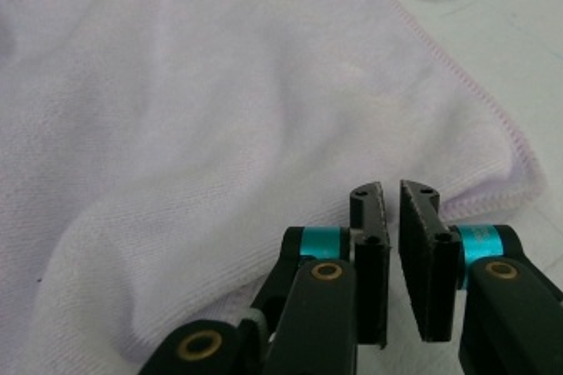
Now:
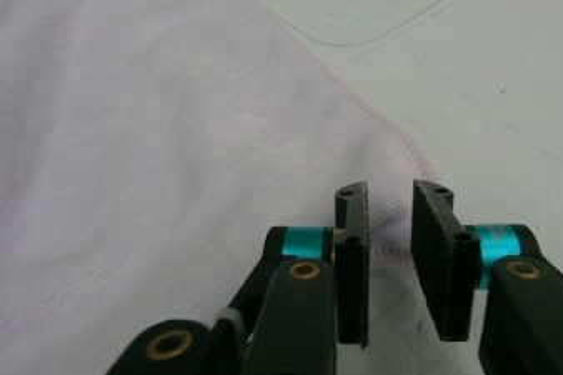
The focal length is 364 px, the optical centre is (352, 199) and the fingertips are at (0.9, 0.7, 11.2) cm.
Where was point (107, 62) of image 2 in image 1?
[212, 5]
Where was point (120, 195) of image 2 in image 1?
[232, 126]
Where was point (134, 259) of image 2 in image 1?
[245, 182]
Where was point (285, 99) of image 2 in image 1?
[382, 54]
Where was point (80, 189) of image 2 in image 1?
[194, 117]
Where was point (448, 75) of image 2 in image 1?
[539, 36]
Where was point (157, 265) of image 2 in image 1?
[267, 189]
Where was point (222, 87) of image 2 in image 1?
[322, 35]
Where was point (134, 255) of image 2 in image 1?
[246, 179]
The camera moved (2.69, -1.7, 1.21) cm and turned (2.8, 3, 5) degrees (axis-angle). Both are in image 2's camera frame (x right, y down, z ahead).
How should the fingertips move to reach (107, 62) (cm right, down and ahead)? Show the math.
Same point in image 1: (212, 5)
Lens distortion: small
Corrected for the turn = (212, 5) rotated by (-2.8, -3, -5) degrees = (178, 37)
Shift in x = 178 − 107 = 71 px
Pixels from centre = 178 − 352 = -174 px
Depth = (focal length × move right − pixels from centre × move ahead) / shift = (364 × 2.69 − (-174) × 1.21) / 71 = (979.16 − (-210.54)) / 71 = 1189.7 / 71 = 16.8 cm
Right of the camera ≈ -11.5 cm
Down from the camera ≈ -6.4 cm
From the fingertips = (right, down, depth) − fingertips = (-11.5, -6.4, 16.8) − (0.9, 0.7, 11.2) = (-12.4, -7.1, 5.6) cm
If I closed now, would that point be between the fingertips? no
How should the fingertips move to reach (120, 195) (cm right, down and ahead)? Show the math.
Same point in image 1: (232, 126)
Lens distortion: small
Corrected for the turn = (232, 126) rotated by (-2.8, -3, -5) degrees = (206, 155)
Shift in x = 206 − 120 = 86 px
Pixels from centre = 206 − 352 = -146 px
Depth = (focal length × move right − pixels from centre × move ahead) / shift = (364 × 2.69 − (-146) × 1.21) / 86 = (979.16 − (-176.66)) / 86 = 1155.82 / 86 = 13.4 cm
Right of the camera = (x − centre x) × depth / focal length = (120 − 352) × 13.4 / 364 = -8.5 cm
Down from the camera = (y − centre y) × depth / focal length = (195 − 199) × 13.4 / 364 = -0.1 cm
From the fingertips = (right, down, depth) − fingertips = (-8.5, -0.1, 13.4) − (0.9, 0.7, 11.2) = (-9.4, -0.8, 2.2) cm
If I closed now, would that point be between the fingertips? no
